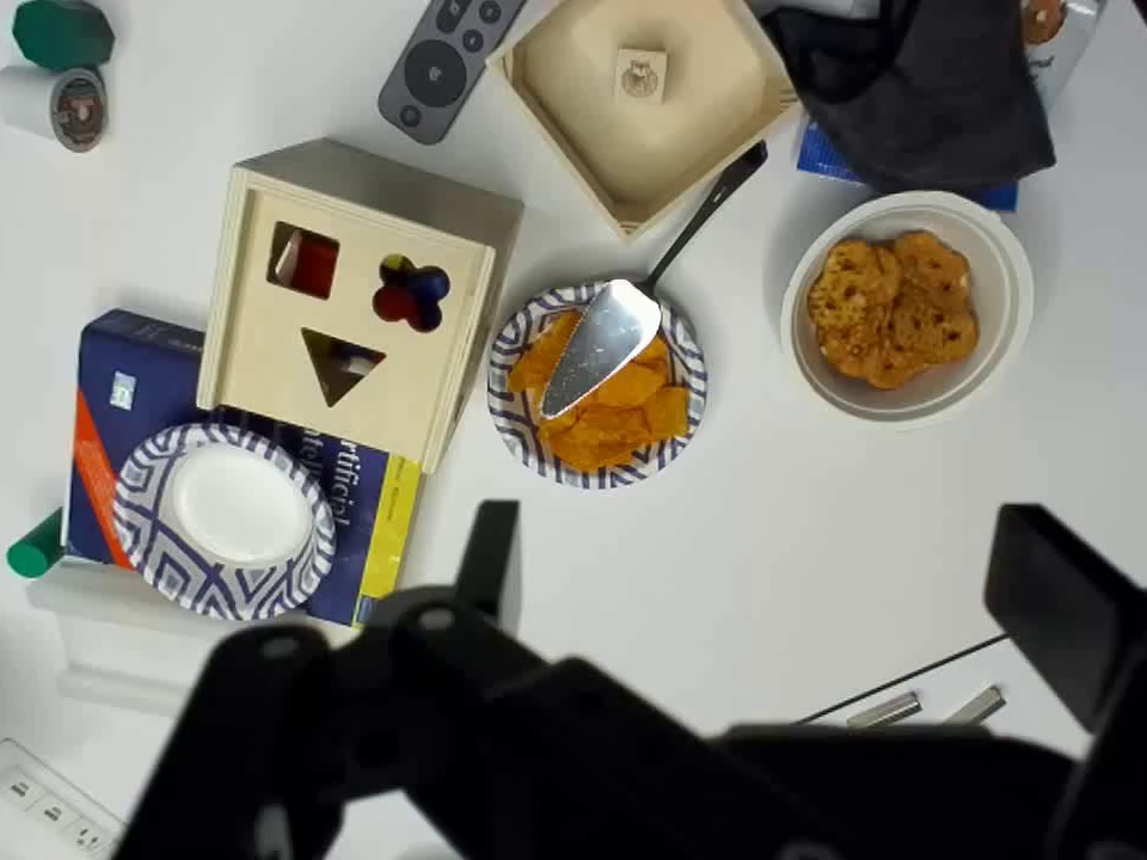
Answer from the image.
Prompt: Check whether the patterned plate @ (227,597) measures more than 87 mm from side to side. Format: JSON
Response: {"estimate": true}

Prompt: What's the 3D distance the patterned dish @ (693,370) to the patterned plate @ (227,597) in millimeters? Format: JSON
Response: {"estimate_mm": 374}

Prompt: I'm wondering how far the white bowl @ (998,351) is from the dark blue book @ (359,478). (Unit: millimeters) Format: JSON
Response: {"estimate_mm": 432}

Prompt: Estimate how far from the lens the cake server @ (597,348) is. (Unit: millimeters) Format: JSON
Response: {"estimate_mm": 580}

